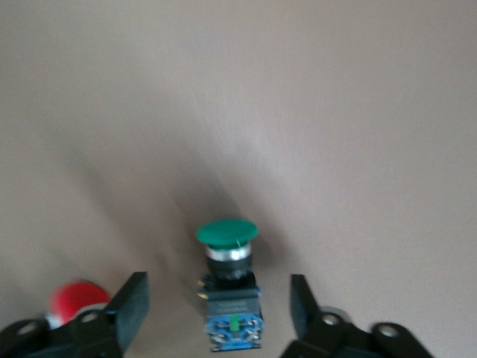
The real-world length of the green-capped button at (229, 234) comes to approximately 39 mm.
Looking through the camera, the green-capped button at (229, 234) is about 185 mm away.
